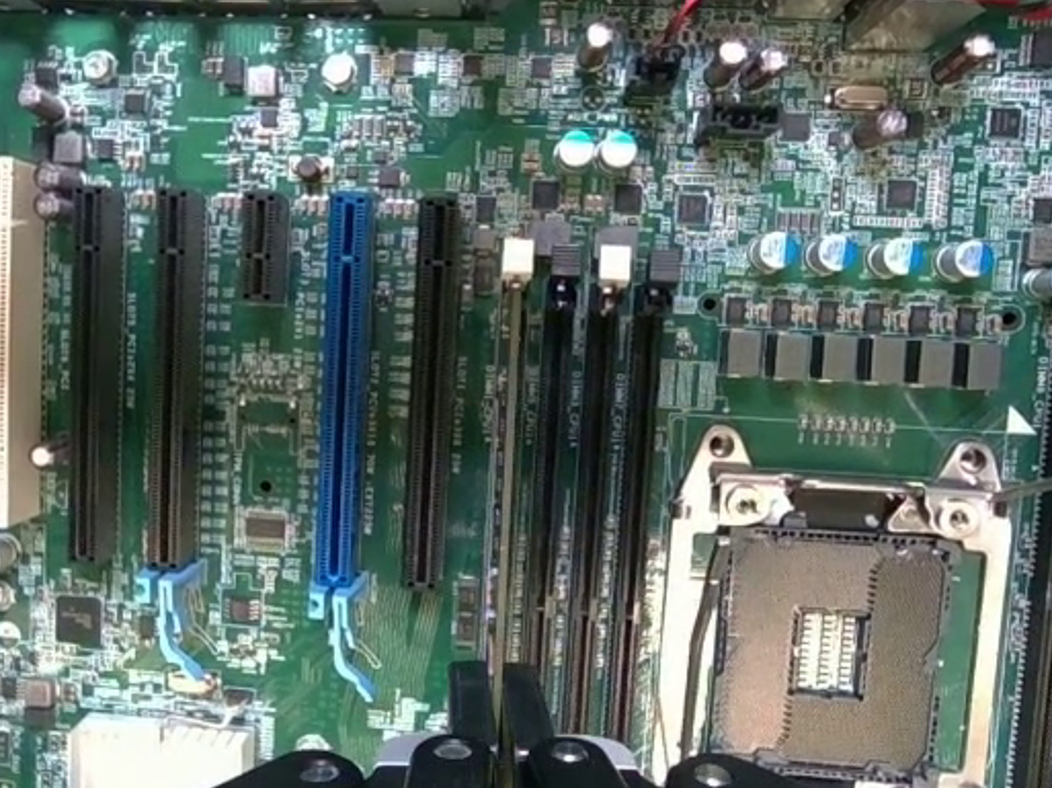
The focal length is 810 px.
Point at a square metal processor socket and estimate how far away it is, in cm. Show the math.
Position in the image: (841, 631)
Opposite edges: (819, 772), (840, 535)
Span in pixels = √((840 - 819)² + (772 - 535)²) = 238 px
Real span ≈ 5.7 cm
Distance = focal length × real span / span in pixels = 810 × 5.7 / 238 = 19.4 cm
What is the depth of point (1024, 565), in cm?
18.5
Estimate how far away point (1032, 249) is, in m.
0.180
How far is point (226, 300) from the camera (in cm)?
19.7
